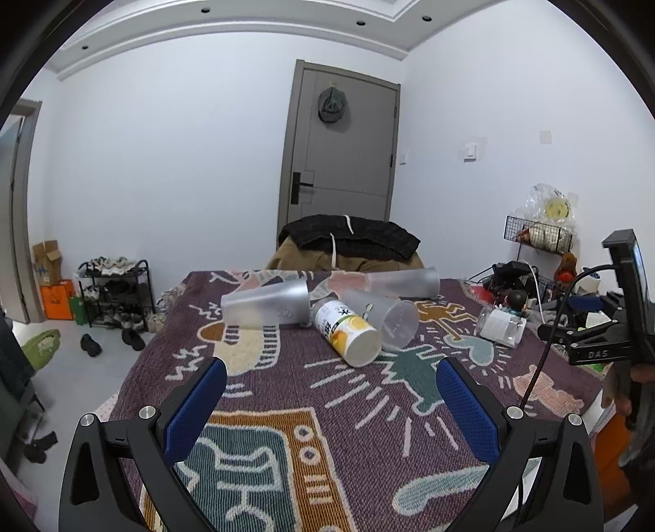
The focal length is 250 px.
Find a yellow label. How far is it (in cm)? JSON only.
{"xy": [348, 334], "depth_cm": 34.0}
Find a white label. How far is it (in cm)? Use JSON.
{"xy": [502, 326], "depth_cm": 41.0}
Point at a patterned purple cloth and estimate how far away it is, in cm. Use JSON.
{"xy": [287, 393], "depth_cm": 28.8}
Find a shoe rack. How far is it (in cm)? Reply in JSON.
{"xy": [115, 291], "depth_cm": 136.2}
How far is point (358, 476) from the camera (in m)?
0.185
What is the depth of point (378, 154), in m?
1.779
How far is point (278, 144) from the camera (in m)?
1.569
